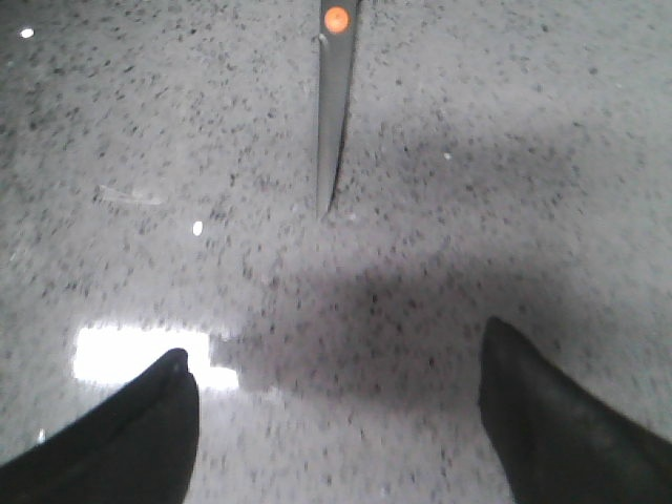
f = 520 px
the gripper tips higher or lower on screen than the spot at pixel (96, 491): Higher.
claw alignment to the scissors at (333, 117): Left 0.1 in and up 1.7 in.
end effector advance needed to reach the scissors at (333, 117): 4.9 in.
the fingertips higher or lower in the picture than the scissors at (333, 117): Lower.
